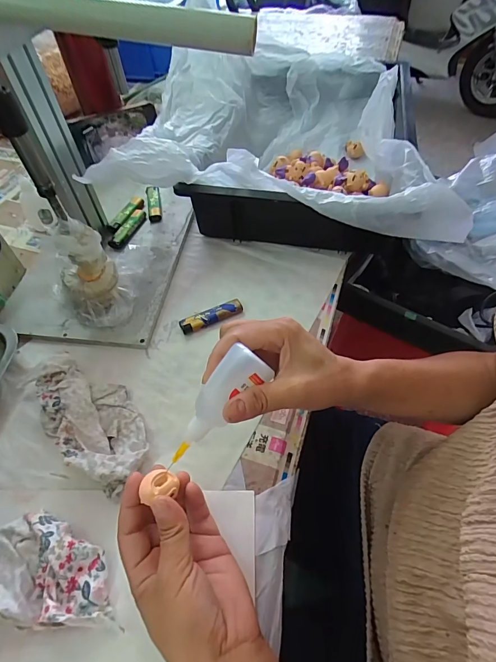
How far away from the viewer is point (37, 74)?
38.6cm

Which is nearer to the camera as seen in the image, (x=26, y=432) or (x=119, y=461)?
(x=119, y=461)

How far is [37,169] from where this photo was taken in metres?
0.327

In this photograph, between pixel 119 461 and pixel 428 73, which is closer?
pixel 119 461

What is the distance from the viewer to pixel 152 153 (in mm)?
431

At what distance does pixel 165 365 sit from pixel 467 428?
31.6 cm

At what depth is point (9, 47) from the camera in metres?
0.342

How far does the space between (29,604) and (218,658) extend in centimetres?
15.9

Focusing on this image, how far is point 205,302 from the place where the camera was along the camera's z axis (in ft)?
1.554

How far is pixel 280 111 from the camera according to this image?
0.704 metres

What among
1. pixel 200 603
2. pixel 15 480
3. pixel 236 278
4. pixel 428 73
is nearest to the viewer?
pixel 200 603

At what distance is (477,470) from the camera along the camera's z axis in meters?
0.311

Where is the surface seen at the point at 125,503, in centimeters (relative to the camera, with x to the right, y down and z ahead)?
(-9.4, 13.2, 27.8)

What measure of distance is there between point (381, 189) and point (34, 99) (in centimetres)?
43.3

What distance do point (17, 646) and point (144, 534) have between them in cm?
12.3

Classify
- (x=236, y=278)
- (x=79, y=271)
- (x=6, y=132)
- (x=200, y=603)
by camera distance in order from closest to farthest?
(x=200, y=603) → (x=6, y=132) → (x=79, y=271) → (x=236, y=278)

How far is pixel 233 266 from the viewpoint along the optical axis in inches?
20.02

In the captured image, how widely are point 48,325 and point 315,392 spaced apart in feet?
1.144

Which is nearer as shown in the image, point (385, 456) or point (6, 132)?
point (6, 132)

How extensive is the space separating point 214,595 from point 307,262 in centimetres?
38.9

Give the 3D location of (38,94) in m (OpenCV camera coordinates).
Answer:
(-0.227, -0.256, 0.392)

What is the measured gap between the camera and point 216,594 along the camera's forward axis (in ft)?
0.833

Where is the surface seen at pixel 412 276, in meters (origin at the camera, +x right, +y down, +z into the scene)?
(0.342, -0.113, 0.753)
